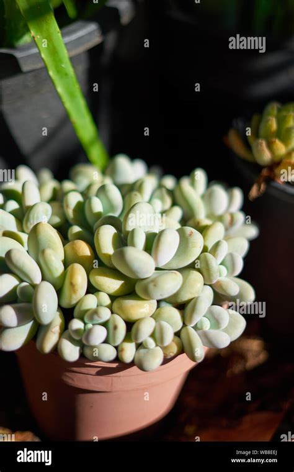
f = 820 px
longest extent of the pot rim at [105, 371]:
10.6 cm
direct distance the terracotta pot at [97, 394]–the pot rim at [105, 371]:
2.8 cm
